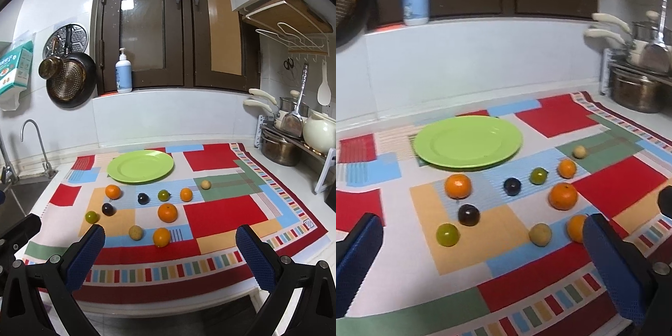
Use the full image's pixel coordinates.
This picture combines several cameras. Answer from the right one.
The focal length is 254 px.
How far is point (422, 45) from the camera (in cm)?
53.5
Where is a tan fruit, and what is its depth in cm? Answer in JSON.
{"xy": [540, 234], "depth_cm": 28.5}
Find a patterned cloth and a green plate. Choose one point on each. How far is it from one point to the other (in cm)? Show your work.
Patterned cloth: at (527, 314), depth ~ 21.0 cm
Green plate: at (468, 142), depth ~ 52.6 cm
Difference in the image plane ~ 19.0 cm
Depth difference = 52.6 - 21.0 = 31.6 cm
Total distance = sqrt(difference in the image plane**2 + depth difference**2) = sqrt(19.0**2 + 31.6**2) = 36.9 cm
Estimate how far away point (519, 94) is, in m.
0.683
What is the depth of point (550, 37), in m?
0.657
